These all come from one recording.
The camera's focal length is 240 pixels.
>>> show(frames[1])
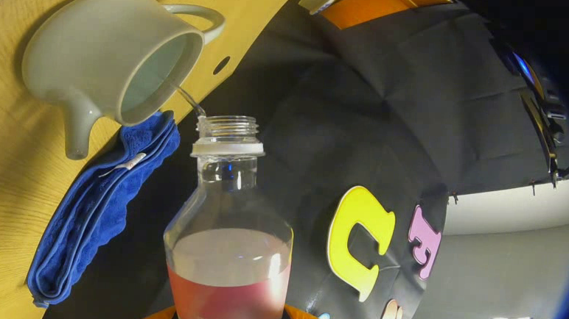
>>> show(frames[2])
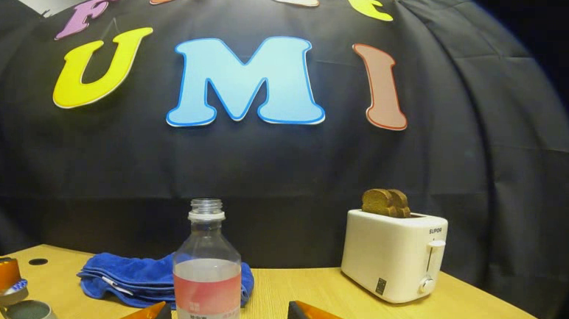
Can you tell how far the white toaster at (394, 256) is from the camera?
12.4 inches

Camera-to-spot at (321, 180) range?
20.8 inches

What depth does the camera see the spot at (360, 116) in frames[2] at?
22.9 inches

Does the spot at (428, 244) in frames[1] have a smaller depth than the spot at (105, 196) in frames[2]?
No

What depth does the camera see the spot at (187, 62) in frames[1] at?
4.4 inches

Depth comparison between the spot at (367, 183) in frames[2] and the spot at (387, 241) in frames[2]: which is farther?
The spot at (367, 183) in frames[2]

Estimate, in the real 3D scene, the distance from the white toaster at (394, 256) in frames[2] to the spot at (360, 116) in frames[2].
15.4 inches

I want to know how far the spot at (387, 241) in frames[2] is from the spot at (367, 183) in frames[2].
8.7 inches

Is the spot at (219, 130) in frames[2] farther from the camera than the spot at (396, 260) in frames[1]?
No

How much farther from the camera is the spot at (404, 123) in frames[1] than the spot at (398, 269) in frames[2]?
13.8 inches

